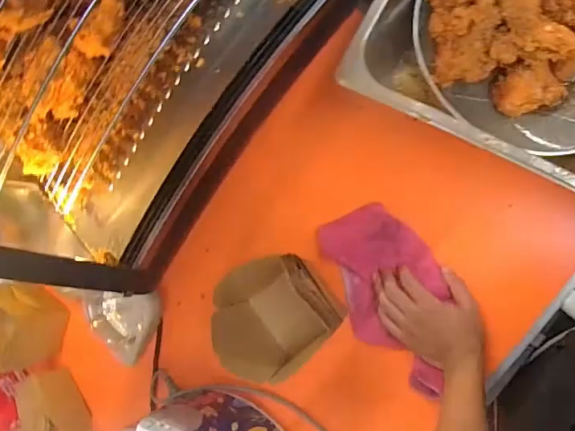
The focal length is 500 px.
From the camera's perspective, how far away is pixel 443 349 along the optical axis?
0.544 metres

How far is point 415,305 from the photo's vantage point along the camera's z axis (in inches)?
21.82

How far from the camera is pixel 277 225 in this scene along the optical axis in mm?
668

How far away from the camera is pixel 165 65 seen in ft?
1.971

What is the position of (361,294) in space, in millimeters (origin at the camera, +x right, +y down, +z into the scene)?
(93, 101, 621)

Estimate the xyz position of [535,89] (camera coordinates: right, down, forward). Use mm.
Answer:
(270, -146, 490)

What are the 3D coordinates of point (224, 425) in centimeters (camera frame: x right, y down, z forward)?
(-9.3, 25.6, 57.9)

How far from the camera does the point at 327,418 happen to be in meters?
0.646

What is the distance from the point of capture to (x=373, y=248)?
0.607 metres

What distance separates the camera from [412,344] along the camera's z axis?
572 mm

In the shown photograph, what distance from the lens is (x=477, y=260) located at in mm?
649

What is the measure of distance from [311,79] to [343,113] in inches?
2.87

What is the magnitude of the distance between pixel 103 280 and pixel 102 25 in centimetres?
35.2

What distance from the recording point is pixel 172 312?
0.730 m
